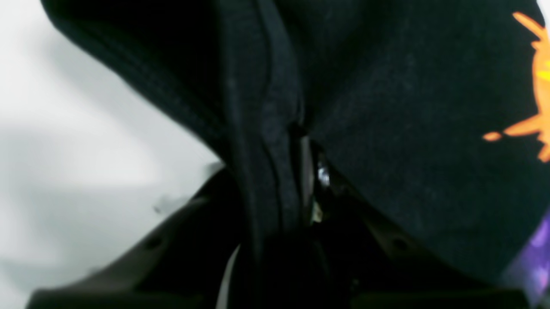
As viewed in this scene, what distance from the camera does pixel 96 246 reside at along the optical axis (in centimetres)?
13.1

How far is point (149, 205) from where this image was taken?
128mm

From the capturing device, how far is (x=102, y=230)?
0.129 meters

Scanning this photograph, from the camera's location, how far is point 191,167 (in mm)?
127

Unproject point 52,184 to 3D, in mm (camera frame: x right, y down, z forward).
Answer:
(-121, 15, 122)

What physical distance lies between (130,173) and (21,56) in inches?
2.77

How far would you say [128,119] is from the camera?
0.118 m

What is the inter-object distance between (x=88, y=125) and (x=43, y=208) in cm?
5.4

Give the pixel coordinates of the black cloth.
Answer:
[266, 129]

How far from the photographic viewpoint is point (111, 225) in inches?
5.07

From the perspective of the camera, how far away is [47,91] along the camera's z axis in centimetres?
11.0

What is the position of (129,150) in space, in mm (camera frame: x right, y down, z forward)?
(-78, -3, 122)

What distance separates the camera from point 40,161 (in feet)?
0.390

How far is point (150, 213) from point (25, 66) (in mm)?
90

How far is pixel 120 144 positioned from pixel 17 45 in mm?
60
